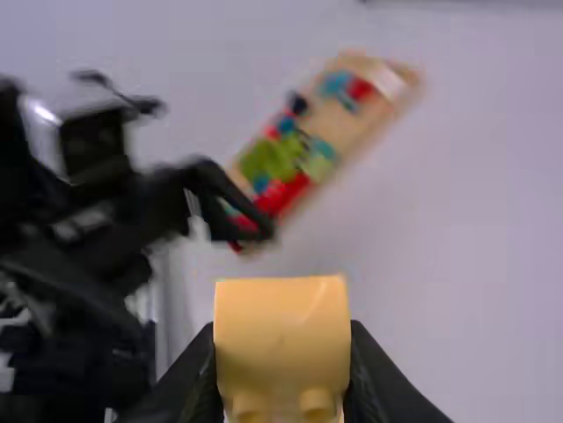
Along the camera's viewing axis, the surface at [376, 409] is 0.061 meters out.
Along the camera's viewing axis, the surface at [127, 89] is 0.706 meters out.
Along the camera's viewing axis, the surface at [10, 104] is 0.205 meters out.
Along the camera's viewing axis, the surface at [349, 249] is 0.411 meters out.
